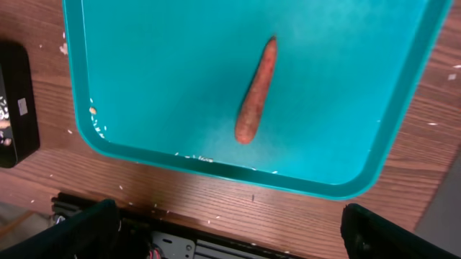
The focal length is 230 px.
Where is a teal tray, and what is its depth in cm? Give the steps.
Pixel: (166, 54)
Endpoints: (74, 99), (410, 99)
Size in the image = 410 − 74 = 336 px
Actual size ≈ 41.4 cm
Distance from the camera = focal length × actual size ÷ size in the image = 230 × 41.4 ÷ 336 = 28.3 cm
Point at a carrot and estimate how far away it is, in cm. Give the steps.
Pixel: (248, 119)
Endpoints: (241, 143), (274, 36)
Size in the image = √((274 − 241)² + (143 − 36)²) = 112 px
Actual size ≈ 12.9 cm
Distance from the camera = focal length × actual size ÷ size in the image = 230 × 12.9 ÷ 112 = 26.5 cm
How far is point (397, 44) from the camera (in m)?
0.252
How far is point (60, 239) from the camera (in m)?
0.064
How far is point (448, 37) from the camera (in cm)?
24.6
